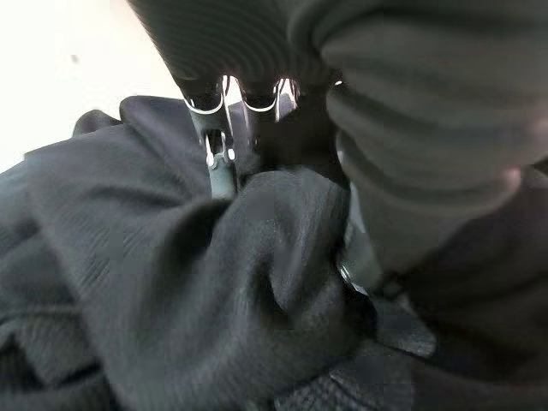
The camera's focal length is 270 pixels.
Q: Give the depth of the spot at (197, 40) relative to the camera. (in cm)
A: Around 6.7 centimetres
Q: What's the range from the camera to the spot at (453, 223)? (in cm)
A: Around 6.7 centimetres
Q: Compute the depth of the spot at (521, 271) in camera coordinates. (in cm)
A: Around 8.3 centimetres
